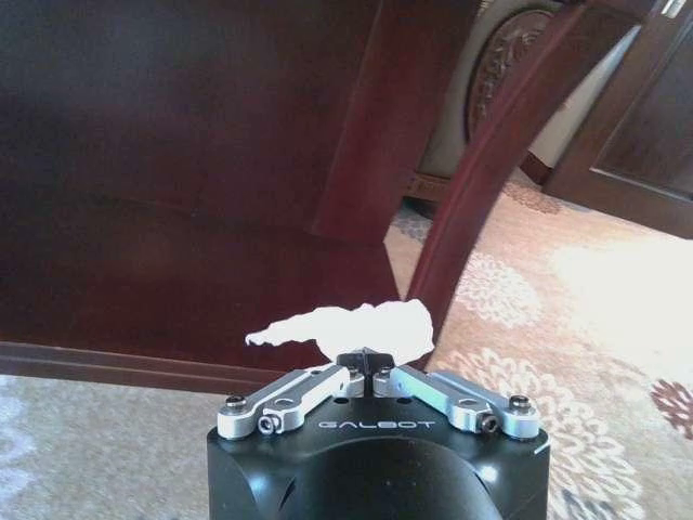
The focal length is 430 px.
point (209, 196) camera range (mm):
913
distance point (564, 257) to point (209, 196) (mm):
1206
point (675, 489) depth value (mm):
806
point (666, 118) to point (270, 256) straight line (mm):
1806
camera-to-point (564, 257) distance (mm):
1469
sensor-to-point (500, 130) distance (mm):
506
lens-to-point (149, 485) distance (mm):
555
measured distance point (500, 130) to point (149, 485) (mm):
639
